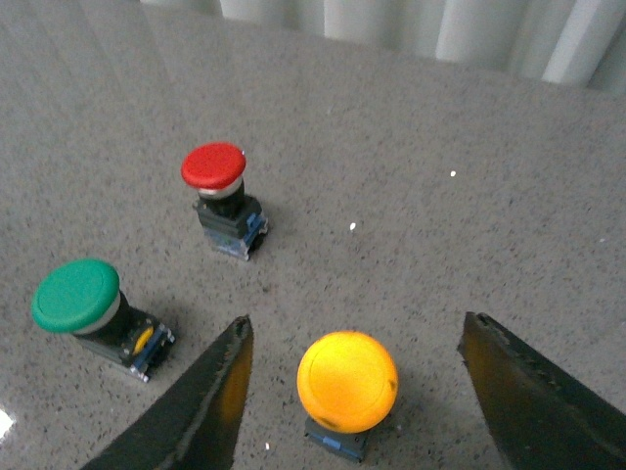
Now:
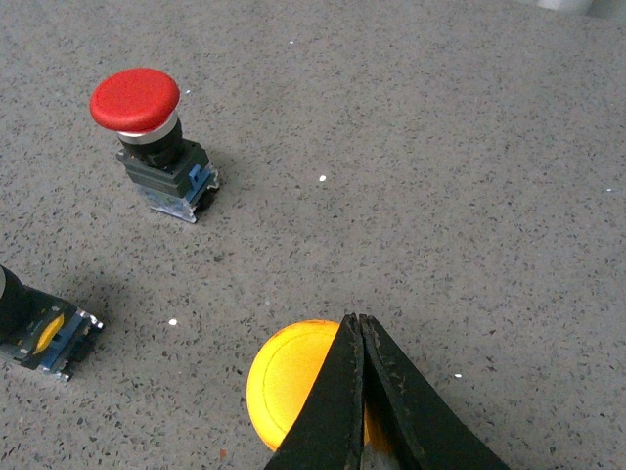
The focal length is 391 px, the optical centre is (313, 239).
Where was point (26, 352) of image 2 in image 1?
[128, 352]
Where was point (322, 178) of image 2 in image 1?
[352, 226]
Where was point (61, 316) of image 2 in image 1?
[151, 328]
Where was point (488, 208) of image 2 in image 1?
[493, 253]
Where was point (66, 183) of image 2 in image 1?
[145, 225]
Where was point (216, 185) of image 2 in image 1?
[265, 230]
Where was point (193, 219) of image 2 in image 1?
[246, 257]
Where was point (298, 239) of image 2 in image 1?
[332, 275]
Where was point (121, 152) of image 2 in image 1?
[196, 203]
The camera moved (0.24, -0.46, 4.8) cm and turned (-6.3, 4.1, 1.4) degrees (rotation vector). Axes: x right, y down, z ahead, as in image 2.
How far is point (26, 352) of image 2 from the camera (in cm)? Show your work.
Match in image 1: (128, 352)
Lens distortion: small
With the camera's turn undone = (128, 352) rotated by (6.3, -4.1, -1.4) degrees = (100, 315)
Parallax in x = 100 − 26 = 74 px
Pixels from centre = 100 − 313 = -213 px
Depth = (focal length × move right − pixels from centre × move ahead) / parallax = (391 × 0.24 − (-213) × 4.8) / 74 = (93.84 − (-1022.4)) / 74 = 1116.24 / 74 = 15.1 cm
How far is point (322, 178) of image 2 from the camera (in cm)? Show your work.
Match in image 1: (352, 226)
Lens distortion: small
With the camera's turn undone = (352, 226) rotated by (6.3, -4.1, -1.4) degrees = (323, 182)
Parallax in y = 182 − 178 = 4 px, too small to triangulate
Depth ≈ 24.3 cm
